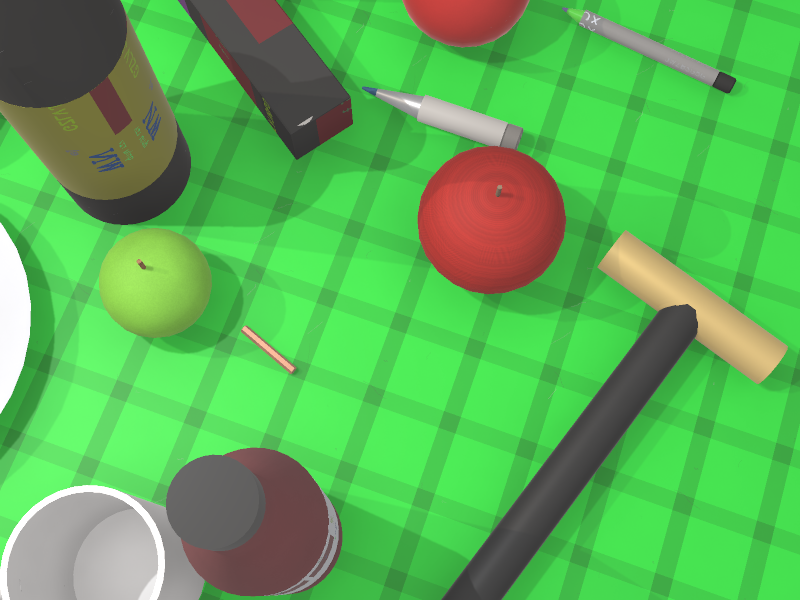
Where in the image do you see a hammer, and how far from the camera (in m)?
[617,405], 0.537 m

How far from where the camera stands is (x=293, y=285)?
582 millimetres

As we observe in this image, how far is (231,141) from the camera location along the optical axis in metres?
0.607

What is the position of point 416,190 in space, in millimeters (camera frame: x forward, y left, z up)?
(599, -10, 66)

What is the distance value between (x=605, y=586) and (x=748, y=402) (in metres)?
0.133

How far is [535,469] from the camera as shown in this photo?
0.553 meters

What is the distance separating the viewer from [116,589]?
1.739 ft

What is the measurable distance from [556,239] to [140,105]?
0.741 feet

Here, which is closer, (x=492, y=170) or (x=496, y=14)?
(x=492, y=170)

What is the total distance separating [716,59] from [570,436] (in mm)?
264

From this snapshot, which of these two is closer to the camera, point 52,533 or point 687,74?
point 52,533

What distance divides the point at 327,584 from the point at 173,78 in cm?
32.0

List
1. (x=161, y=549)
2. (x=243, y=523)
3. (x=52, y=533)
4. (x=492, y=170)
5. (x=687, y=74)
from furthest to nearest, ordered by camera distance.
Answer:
(x=687, y=74), (x=492, y=170), (x=52, y=533), (x=161, y=549), (x=243, y=523)

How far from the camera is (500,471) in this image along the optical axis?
1.812 ft

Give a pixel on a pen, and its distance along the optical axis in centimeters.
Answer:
(653, 49), 61.5 centimeters

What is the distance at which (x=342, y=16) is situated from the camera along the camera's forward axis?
2.073 feet

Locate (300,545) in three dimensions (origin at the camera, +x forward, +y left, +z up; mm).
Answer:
(390, 39, -96)

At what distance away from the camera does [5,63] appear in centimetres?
41.2

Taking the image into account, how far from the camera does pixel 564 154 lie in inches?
23.85
